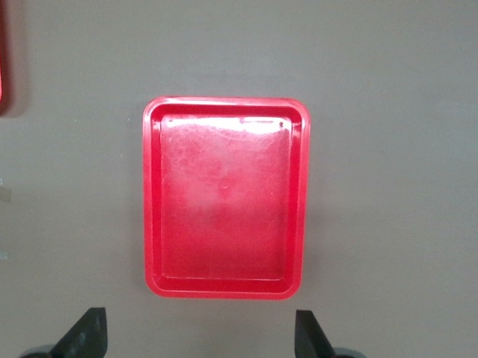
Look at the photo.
Q: Check whether the end effector's approach axis comes within 4.2 centimeters of the plain red tray at <226, 159>. Write 1 for yes and 0 for no.
A: 0
Q: How far must I push the gripper forward so the fingertips line up with the plain red tray at <226, 159>? Reply in plain English.
A: It's 38.9 centimeters.
